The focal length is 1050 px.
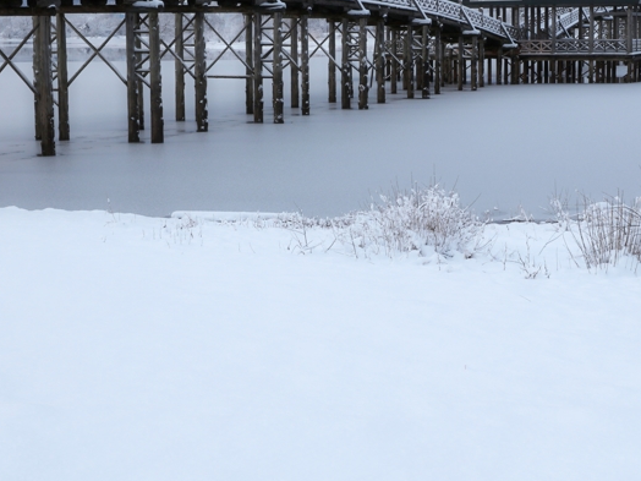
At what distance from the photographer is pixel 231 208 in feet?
55.3

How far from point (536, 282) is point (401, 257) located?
1680mm

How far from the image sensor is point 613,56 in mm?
50156

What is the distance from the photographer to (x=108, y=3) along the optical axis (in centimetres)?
2621

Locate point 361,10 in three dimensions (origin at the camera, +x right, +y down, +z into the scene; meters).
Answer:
(1.43, -8.15, 36.81)

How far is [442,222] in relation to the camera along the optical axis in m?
10.1

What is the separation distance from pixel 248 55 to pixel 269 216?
21.8 metres

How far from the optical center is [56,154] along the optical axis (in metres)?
25.3

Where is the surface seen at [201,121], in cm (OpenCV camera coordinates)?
(-343, -343, 3055)

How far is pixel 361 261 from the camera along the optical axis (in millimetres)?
9713

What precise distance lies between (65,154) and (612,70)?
35.2 meters

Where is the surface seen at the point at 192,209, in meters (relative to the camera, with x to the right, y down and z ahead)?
(-1.98, -0.48, 16.60)

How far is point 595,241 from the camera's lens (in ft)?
30.8

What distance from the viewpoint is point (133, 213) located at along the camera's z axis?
1563 centimetres

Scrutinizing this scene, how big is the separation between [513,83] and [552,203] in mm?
40633

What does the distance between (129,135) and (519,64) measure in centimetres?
3903

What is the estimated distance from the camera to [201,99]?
30.3 meters

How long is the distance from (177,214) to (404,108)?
2513cm
